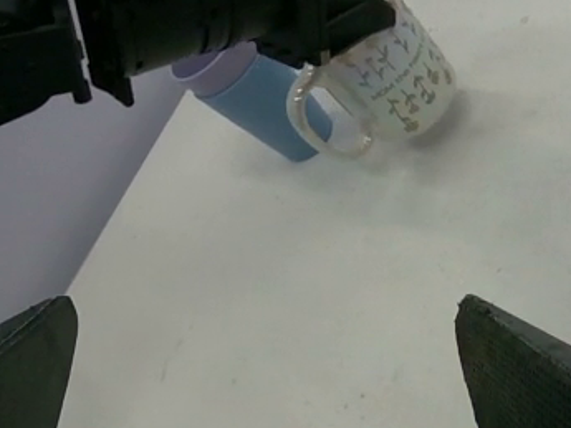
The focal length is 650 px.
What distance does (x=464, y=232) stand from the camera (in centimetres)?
49.6

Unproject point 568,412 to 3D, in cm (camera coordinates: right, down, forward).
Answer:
(4.0, 2.8, 9.3)

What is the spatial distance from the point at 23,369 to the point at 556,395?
0.295 feet

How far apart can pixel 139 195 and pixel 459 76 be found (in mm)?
434

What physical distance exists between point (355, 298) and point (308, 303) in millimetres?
48

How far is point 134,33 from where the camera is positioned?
12.93 inches

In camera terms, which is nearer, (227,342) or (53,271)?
(227,342)

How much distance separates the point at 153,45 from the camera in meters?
0.337

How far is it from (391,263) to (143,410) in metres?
0.285

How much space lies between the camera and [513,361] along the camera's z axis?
0.375 feet

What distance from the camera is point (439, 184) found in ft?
1.751

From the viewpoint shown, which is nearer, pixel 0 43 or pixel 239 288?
pixel 0 43

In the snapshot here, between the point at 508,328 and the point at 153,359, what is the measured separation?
574 millimetres

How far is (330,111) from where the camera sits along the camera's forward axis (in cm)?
66.8

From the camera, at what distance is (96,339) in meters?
0.731

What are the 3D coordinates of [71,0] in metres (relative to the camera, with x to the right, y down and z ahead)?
(-0.110, -0.109, 0.329)

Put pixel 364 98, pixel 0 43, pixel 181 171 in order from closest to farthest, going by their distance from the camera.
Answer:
1. pixel 0 43
2. pixel 364 98
3. pixel 181 171

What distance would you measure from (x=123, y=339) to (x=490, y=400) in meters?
0.619

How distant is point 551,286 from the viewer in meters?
0.431

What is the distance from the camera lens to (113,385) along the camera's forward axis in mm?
673

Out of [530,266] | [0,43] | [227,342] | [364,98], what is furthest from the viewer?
[227,342]

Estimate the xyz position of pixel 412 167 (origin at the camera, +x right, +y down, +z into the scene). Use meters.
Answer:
(0.109, -0.040, 0.561)

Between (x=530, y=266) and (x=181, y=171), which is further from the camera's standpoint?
(x=181, y=171)
